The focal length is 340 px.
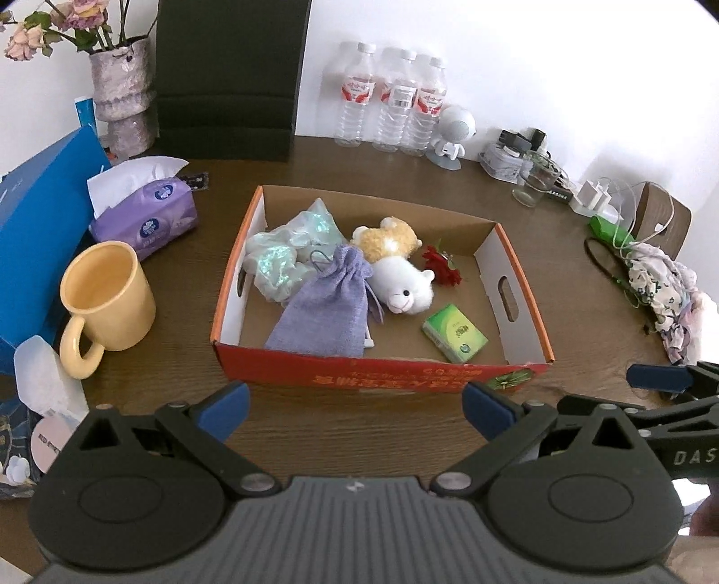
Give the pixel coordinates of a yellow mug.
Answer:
[105, 299]

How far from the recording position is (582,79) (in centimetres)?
53.9

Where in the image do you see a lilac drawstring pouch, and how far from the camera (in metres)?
(326, 306), 0.337 metres

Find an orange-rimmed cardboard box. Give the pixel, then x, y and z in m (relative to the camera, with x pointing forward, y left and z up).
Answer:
(382,376), at (0.300, -0.023, -0.067)

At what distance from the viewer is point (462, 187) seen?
24.85 inches

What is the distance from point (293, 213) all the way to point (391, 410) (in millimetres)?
274

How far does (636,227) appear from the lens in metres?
0.687

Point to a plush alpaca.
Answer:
(396,273)

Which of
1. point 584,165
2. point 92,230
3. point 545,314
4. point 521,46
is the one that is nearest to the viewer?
point 92,230

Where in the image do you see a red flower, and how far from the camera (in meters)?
(443, 266), 0.408 meters

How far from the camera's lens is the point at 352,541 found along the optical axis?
4.4cm

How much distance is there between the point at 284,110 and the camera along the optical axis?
0.488 meters

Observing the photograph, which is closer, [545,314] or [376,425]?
[376,425]

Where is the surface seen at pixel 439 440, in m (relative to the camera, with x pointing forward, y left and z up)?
(0.312, -0.083, -0.138)

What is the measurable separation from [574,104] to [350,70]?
0.565 m

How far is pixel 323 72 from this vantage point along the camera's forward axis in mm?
549

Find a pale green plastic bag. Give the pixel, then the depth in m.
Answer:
(287,252), 0.339 m

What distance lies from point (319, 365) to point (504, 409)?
0.200 metres

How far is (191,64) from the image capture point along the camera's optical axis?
0.396 m

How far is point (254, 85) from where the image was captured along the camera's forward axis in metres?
0.445

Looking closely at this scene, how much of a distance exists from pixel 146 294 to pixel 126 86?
42.9 cm

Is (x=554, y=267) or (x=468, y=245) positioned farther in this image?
(x=554, y=267)

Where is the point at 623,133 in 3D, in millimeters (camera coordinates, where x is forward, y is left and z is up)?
(643, -763, 486)
